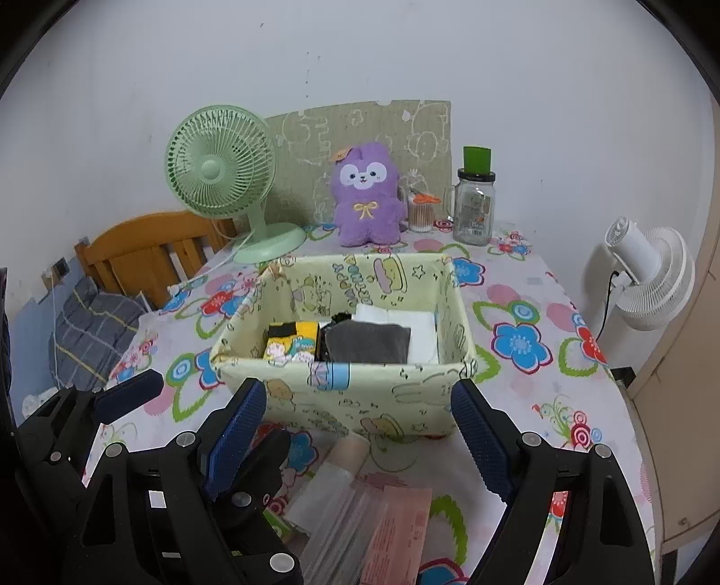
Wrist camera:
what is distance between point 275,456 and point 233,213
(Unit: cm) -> roughly 47.1 centimetres
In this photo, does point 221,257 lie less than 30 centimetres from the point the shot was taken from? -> nope
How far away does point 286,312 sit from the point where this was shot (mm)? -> It's roughly 316 millimetres from the lens.
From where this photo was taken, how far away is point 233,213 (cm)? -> The depth is 45.8 centimetres.
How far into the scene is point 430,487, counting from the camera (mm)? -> It's roughly 186 millimetres from the lens.
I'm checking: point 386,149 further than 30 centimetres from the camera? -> yep
